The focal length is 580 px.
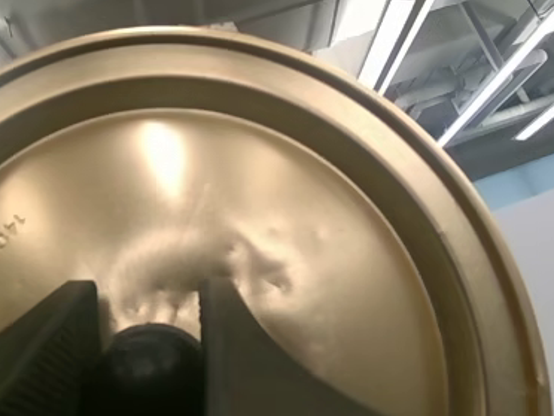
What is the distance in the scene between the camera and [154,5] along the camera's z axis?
207.4cm

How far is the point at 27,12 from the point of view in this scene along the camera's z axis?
6.159 feet

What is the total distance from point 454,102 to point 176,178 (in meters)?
5.324

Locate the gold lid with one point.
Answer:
(322,251)

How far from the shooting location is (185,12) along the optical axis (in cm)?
218.5

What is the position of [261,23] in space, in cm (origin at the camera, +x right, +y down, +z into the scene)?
(-6.9, -79.6, 244.7)

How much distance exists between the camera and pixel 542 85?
5.484 meters

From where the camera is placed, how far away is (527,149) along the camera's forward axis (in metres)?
6.053

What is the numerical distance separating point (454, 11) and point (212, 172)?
451.9cm

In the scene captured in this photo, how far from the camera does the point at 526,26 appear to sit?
4.142 metres

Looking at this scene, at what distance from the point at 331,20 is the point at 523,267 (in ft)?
7.253

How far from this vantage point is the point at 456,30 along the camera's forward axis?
436.1 centimetres

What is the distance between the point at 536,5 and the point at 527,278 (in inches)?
148.36

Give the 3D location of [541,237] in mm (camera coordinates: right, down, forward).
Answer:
(263, 28, 615)

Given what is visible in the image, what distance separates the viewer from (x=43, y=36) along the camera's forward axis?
2008 mm
